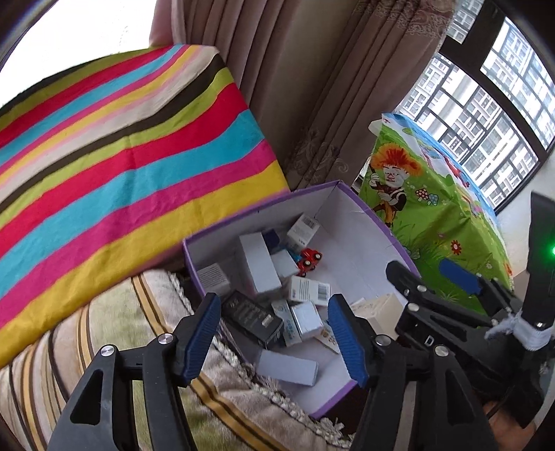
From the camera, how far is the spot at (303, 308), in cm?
28.0
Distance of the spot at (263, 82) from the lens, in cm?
57.0
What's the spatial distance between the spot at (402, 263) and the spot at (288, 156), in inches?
34.5
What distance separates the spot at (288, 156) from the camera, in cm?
108.2
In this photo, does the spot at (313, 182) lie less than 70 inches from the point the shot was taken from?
Yes
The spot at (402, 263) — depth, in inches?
13.0
